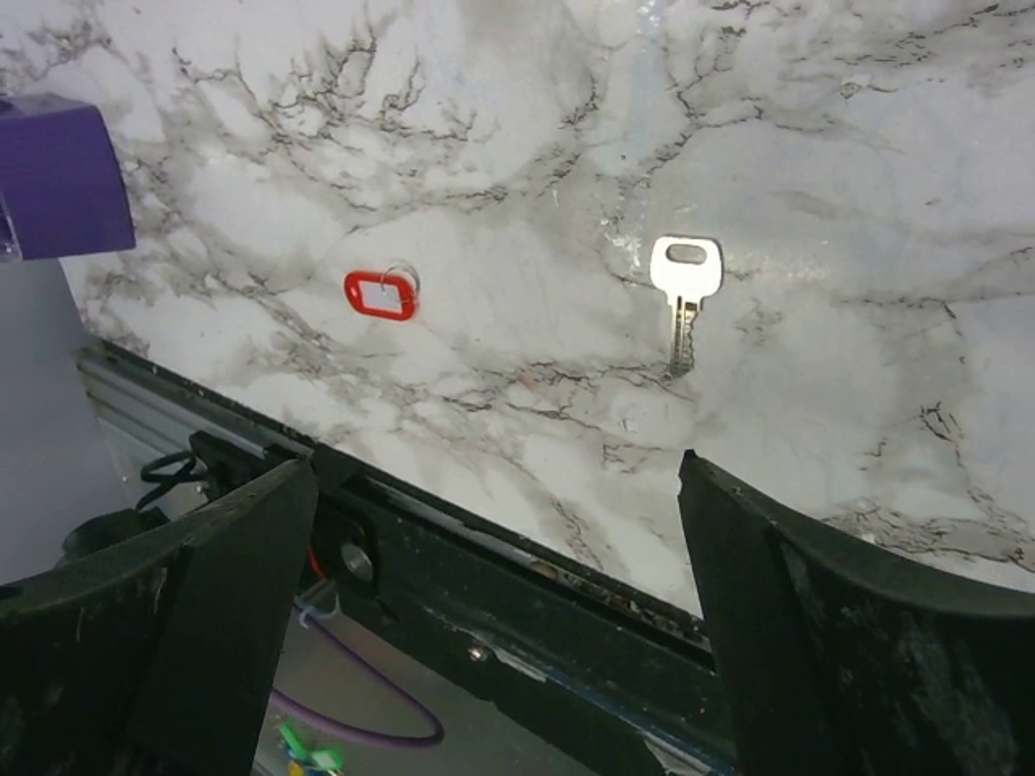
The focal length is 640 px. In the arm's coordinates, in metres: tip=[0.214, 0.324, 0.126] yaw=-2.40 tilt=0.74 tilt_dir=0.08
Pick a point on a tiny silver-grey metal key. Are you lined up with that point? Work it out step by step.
Tiny silver-grey metal key: at (688, 283)
Going straight down, the gripper lands at: (682, 336)
Error right in the picture ≈ 0.000 m
Error up in the picture ≈ 0.021 m
Picture right, in the arm's axes = (cos(yaw), sin(yaw)) = (cos(-2.40), sin(-2.40)) = (-0.737, -0.675)
Picture up, in the arm's axes = (-sin(yaw), cos(yaw)) = (0.675, -0.737)
Move = error right × picture right + error up × picture up = 0.000 × (-0.737, -0.675) + 0.021 × (0.675, -0.737) = (0.014, -0.015) m
Target = tip + move = (0.214, 0.324) + (0.014, -0.015) = (0.228, 0.309) m
Length of the move = √(0.014² + (-0.015)²) = 0.021 m
Lined up (within 0.02 m)? 0.021 ≥ 0.02, so no
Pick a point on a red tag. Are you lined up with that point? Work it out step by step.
Red tag: at (379, 295)
Going straight down, the gripper lands at: (682, 336)
Error right in the picture ≈ -0.155 m
Error up in the picture ≈ -0.009 m (as if seen from straight overhead; perspective puts the point's pixel above the landing spot)
Picture right, in the arm's axes = (cos(yaw), sin(yaw)) = (cos(-2.40), sin(-2.40)) = (-0.737, -0.675)
Picture up, in the arm's axes = (-sin(yaw), cos(yaw)) = (0.675, -0.737)
Move = error right × picture right + error up × picture up = -0.155 × (-0.737, -0.675) + (-0.009) × (0.675, -0.737) = (0.108, 0.111) m
Target = tip + move = (0.214, 0.324) + (0.108, 0.111) = (0.322, 0.435) m
Length of the move = √(0.108² + 0.111²) = 0.155 m
Lined up (within 0.02 m)? 0.155 ≥ 0.02, so no
